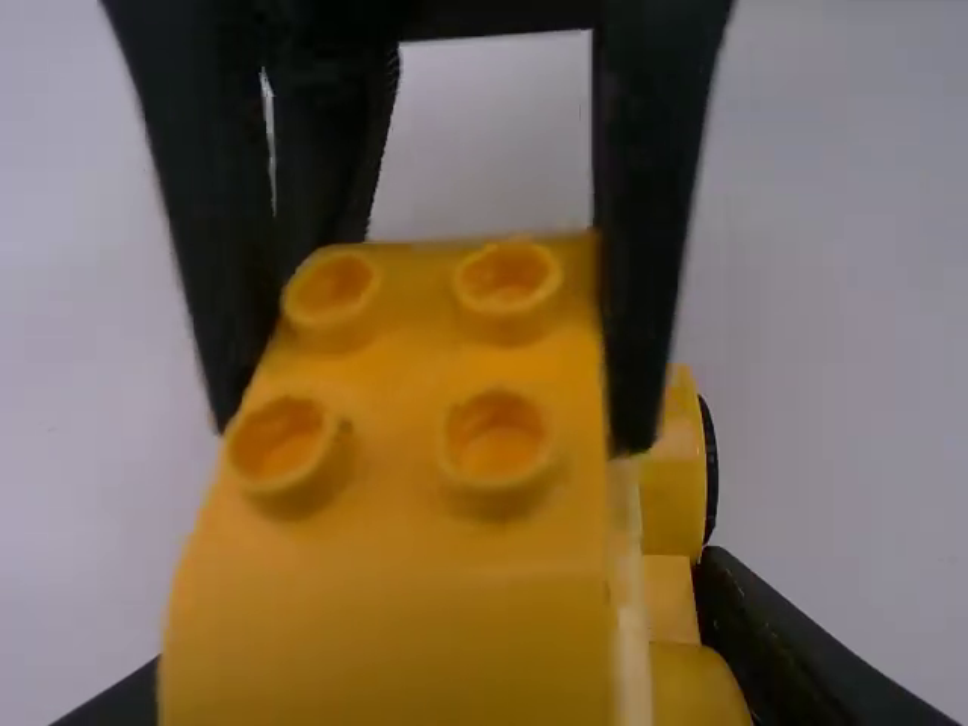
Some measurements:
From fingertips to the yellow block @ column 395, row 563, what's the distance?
The fingertips are 58 millimeters from the yellow block @ column 395, row 563.
